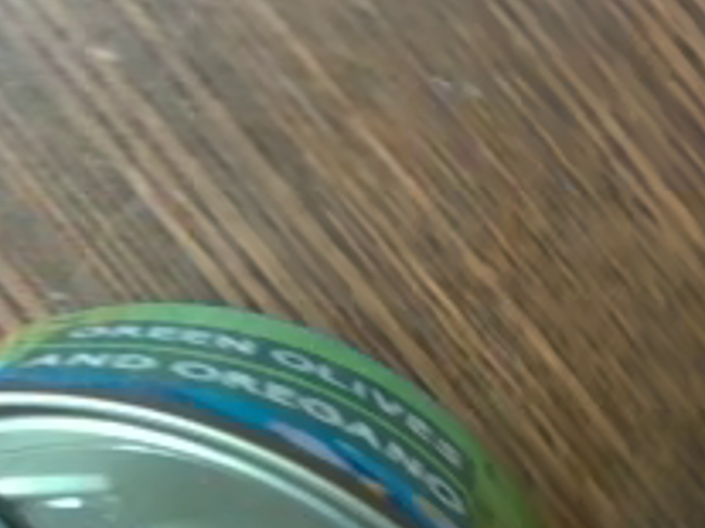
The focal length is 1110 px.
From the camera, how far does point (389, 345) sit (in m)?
0.097

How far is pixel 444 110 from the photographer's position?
9.3cm

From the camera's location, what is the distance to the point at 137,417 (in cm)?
7.1

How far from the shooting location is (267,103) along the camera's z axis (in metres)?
0.095

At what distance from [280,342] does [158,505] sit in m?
0.023

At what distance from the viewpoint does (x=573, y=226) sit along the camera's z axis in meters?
0.094

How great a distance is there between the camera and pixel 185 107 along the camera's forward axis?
95 millimetres

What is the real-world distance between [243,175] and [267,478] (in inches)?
1.32

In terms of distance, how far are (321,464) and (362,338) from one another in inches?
1.03

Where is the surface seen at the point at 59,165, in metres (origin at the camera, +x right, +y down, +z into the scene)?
(-0.026, -0.009, 0.097)

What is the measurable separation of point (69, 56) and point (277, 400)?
0.125ft

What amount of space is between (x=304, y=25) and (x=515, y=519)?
0.044 m

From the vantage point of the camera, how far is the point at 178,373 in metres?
0.079

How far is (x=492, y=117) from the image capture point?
0.093m

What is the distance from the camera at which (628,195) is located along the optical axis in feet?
0.305

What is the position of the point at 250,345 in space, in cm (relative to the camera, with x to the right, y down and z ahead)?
(-0.8, 0.7, 8.8)

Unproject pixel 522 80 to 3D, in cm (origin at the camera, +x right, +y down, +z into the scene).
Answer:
(1.3, -1.4, 9.2)

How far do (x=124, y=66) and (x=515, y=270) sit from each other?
37 mm
